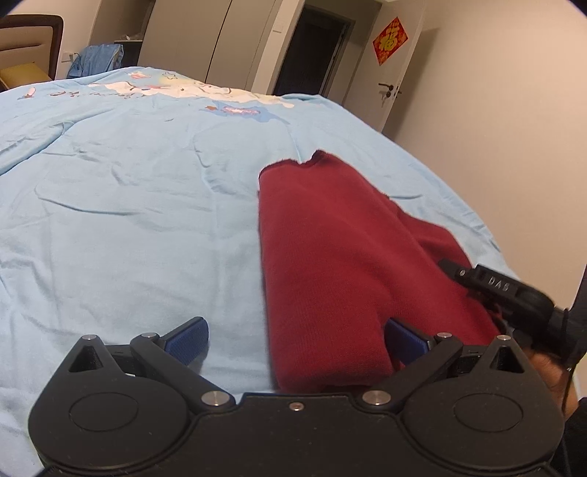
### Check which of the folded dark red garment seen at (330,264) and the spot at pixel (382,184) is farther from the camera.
The spot at pixel (382,184)

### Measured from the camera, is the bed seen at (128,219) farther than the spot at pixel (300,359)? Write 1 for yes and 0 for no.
1

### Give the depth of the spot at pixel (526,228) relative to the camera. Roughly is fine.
108 centimetres

